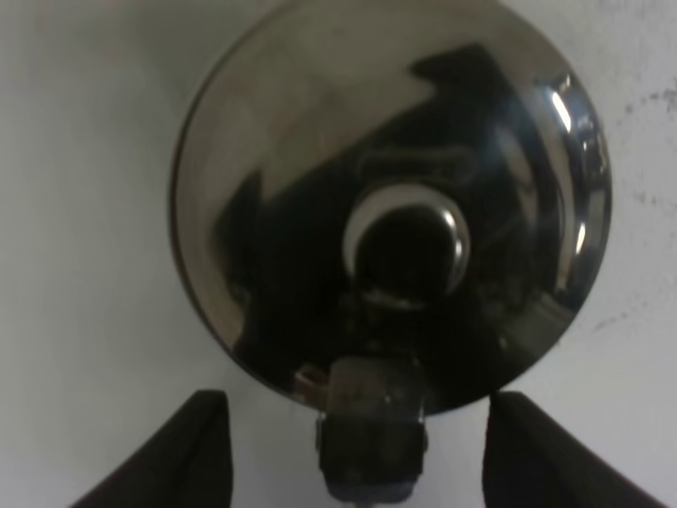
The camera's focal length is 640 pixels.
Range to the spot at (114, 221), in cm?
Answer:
Approximately 20 centimetres.
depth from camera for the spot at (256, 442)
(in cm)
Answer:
Approximately 22 centimetres.
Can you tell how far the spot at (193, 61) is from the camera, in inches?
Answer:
Approximately 8 inches.
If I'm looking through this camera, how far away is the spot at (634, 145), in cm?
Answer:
Approximately 19 centimetres.
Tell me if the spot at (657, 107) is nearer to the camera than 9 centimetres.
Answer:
No.
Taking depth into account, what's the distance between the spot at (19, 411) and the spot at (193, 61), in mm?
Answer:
Approximately 132 millimetres.
